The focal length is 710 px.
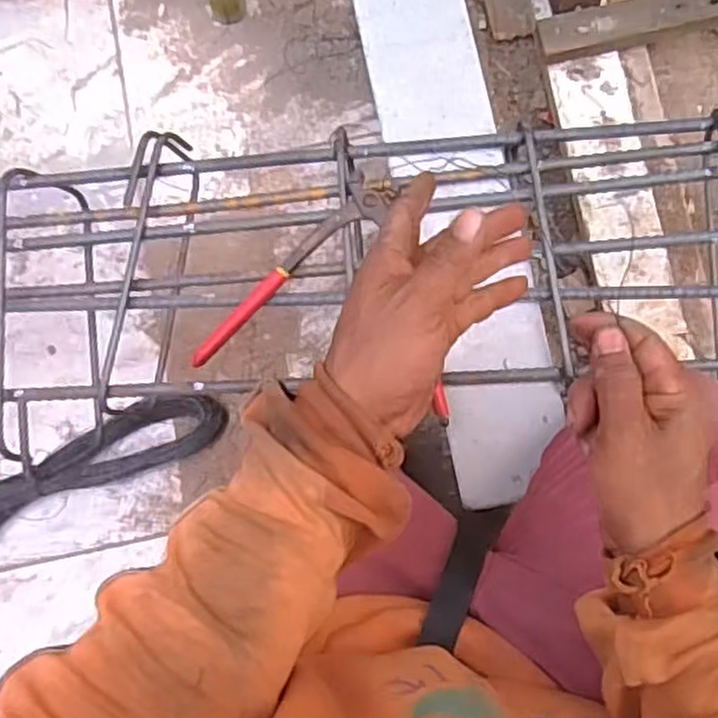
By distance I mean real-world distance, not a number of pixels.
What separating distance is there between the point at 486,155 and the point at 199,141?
0.402 m

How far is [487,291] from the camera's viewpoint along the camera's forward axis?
0.403 metres

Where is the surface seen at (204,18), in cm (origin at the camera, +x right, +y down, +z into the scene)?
(-18.6, -42.0, 88.8)

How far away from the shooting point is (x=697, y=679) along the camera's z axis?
0.314 metres

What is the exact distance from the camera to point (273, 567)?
0.331 metres

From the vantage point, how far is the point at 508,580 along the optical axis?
481 millimetres

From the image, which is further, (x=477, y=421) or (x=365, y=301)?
(x=477, y=421)

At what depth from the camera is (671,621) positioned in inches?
12.27

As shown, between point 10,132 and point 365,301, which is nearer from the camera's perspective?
point 365,301

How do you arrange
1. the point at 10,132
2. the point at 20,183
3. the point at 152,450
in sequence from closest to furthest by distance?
the point at 20,183
the point at 152,450
the point at 10,132

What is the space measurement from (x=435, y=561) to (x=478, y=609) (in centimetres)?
5.9

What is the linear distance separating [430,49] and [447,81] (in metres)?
0.034

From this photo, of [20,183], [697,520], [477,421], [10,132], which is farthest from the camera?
[10,132]

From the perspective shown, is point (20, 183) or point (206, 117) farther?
point (206, 117)

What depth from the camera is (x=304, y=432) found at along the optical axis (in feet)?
1.095

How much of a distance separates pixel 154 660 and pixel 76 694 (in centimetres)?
3.1

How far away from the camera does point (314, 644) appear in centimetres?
47.5

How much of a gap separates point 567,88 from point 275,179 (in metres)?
0.350

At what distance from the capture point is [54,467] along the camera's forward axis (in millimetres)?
814

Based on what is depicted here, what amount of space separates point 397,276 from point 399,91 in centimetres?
34.2

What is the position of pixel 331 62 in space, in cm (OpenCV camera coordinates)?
(-3.0, -35.9, 85.6)

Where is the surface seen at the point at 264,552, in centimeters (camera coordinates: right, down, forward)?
(-4.0, 8.6, 33.2)

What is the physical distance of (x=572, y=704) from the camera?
0.405 m
